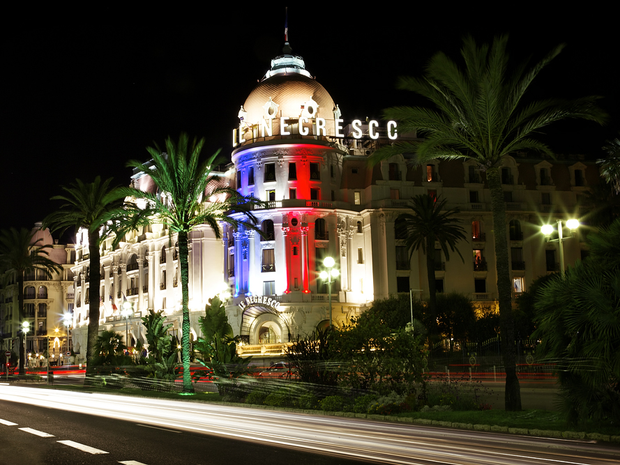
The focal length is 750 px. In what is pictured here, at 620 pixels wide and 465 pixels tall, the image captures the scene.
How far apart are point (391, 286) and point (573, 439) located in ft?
183

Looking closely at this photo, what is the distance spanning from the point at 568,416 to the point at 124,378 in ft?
91.7

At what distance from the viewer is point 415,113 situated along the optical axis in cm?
2637

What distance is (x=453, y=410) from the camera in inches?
879

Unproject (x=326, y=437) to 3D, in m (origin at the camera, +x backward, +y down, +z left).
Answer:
(-15.56, 4.23, -0.33)

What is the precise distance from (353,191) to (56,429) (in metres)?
59.0

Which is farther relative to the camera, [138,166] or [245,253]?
[245,253]

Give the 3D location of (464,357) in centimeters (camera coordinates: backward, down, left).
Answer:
(-4157, 690, -847)

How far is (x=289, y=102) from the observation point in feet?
243

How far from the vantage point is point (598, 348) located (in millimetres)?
16088

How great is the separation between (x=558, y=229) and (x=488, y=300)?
43.8 m

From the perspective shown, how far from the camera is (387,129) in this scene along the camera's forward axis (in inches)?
3028

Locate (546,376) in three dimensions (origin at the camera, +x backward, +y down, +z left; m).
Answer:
(-32.87, 6.23, -10.26)

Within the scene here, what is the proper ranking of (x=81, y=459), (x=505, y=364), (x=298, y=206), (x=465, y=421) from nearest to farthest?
1. (x=81, y=459)
2. (x=465, y=421)
3. (x=505, y=364)
4. (x=298, y=206)

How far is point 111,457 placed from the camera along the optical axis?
12782 mm

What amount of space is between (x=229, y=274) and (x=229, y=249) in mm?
2554

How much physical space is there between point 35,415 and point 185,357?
14.2 m

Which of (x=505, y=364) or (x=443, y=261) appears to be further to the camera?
(x=443, y=261)

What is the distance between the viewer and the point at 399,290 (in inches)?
2854

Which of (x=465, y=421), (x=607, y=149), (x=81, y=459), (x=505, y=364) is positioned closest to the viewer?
(x=81, y=459)

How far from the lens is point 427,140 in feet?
88.2

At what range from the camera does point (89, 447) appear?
1428cm

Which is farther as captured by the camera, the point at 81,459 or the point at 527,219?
the point at 527,219
